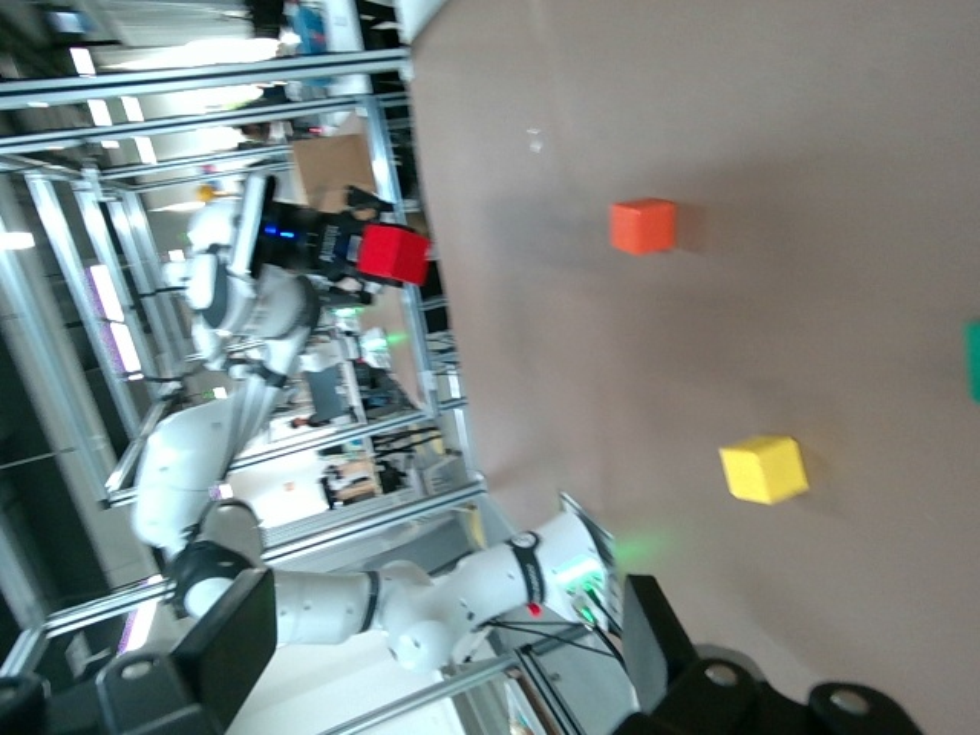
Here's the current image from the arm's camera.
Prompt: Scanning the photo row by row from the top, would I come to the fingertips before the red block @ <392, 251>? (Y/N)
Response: N

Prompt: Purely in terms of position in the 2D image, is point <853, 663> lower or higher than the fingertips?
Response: lower

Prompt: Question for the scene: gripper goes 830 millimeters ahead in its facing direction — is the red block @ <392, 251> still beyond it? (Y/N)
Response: N

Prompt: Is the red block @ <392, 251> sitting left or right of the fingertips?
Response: left

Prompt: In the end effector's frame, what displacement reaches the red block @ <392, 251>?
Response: left: 73 millimeters; up: 121 millimeters; forward: 367 millimeters

